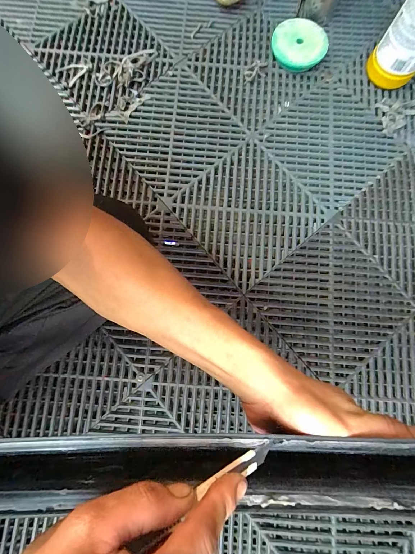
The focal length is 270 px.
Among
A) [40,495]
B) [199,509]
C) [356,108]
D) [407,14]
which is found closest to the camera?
[199,509]

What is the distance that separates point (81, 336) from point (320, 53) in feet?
2.000

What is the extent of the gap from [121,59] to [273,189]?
14.27 inches

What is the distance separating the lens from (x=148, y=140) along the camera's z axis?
1.543ft

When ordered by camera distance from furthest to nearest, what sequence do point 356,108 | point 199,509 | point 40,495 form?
point 356,108
point 40,495
point 199,509

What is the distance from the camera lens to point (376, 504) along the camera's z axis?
0.175 m

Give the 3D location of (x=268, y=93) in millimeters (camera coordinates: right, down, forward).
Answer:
(112, -338, 498)

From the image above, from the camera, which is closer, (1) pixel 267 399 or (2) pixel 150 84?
(1) pixel 267 399

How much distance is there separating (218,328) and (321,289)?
0.271 meters

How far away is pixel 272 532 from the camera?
369 mm

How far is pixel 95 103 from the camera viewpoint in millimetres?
485

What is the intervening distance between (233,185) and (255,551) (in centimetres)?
54.4

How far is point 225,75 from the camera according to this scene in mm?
505

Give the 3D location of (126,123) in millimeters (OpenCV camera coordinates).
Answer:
(-144, -274, 479)

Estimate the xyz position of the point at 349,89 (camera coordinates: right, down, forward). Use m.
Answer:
(0.259, -0.340, 0.490)

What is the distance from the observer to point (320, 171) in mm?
463

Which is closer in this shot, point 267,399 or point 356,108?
point 267,399

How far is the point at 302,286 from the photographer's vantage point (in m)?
0.434

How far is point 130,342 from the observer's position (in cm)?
41.5

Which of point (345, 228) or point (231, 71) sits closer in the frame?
point (345, 228)

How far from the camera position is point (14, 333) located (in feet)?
1.035

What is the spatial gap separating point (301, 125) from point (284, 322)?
13.69 inches

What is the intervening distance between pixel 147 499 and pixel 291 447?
0.334 feet
